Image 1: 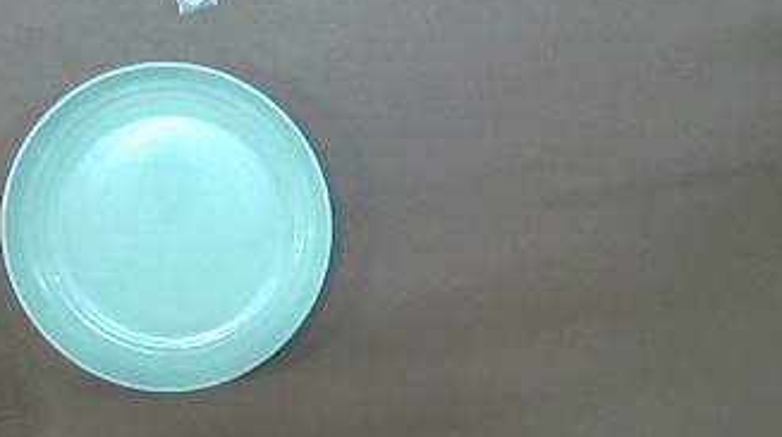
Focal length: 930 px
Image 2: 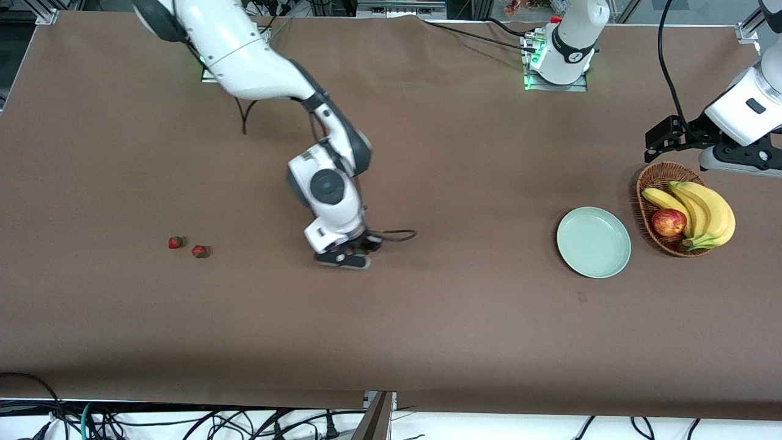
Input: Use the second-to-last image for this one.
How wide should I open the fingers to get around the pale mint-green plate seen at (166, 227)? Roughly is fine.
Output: 20cm
